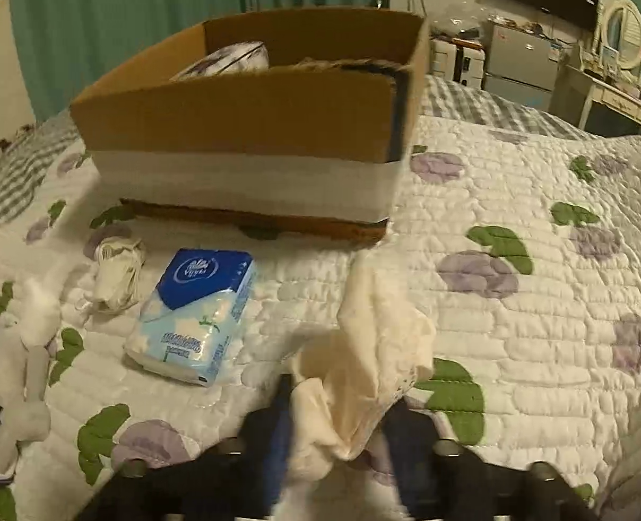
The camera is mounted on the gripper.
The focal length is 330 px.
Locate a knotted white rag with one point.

116,273

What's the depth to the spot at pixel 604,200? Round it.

19 cm

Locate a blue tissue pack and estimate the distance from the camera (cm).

192,310, 15 cm

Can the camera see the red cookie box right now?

no

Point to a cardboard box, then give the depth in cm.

254,120, 14 cm

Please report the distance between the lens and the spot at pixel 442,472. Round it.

6 cm

